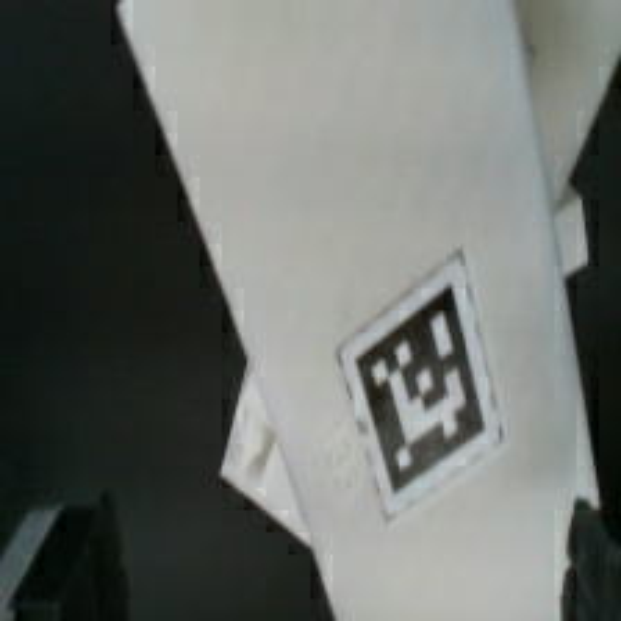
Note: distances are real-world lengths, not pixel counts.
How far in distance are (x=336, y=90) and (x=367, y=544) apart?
53 mm

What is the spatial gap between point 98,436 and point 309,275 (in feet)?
0.93

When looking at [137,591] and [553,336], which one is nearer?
[553,336]

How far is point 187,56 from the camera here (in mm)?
72

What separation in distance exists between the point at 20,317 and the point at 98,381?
0.177 ft

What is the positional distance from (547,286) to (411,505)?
0.04 m

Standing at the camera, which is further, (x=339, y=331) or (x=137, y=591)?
(x=137, y=591)

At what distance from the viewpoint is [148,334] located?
288 millimetres

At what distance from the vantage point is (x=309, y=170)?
76 mm

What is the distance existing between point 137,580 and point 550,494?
330mm

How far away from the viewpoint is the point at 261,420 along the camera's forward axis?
13.6 cm

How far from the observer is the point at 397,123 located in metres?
0.07

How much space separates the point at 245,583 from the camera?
1.107 ft

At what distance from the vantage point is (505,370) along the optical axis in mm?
85

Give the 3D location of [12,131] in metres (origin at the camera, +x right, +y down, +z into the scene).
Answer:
(-0.178, -0.058, 0.258)

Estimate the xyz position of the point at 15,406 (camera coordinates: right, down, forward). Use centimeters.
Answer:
(-21.1, 4.0, 30.9)

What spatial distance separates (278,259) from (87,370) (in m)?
0.27

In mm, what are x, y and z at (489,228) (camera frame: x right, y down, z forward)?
(31, -8, 79)

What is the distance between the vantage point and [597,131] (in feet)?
0.77

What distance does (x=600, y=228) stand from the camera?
0.814ft
